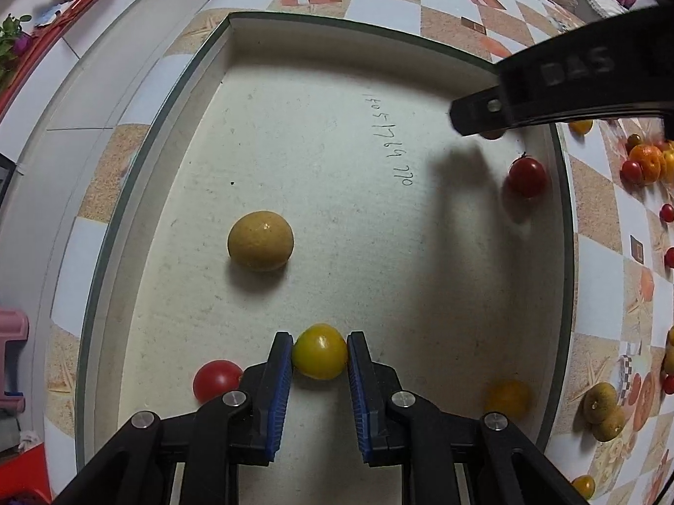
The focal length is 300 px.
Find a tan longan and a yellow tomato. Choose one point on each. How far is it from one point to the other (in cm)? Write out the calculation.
Tan longan: at (260, 240), depth ≈ 11.5 cm
Yellow tomato: at (319, 352), depth ≈ 10.8 cm
Offset in the image plane ≈ 4.7 cm
Depth offset = 11.5 − 10.8 = 0.7 cm
Straight-line distance = √(offset in the image plane² + depth offset²) = √(4.7² + 0.7²) = 4.8 cm
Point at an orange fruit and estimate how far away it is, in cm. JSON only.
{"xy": [508, 398], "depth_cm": 11.3}
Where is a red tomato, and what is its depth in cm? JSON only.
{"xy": [216, 379], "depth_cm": 11.0}
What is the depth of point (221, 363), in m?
0.12
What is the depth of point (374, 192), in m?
0.14
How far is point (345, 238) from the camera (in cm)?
13.9
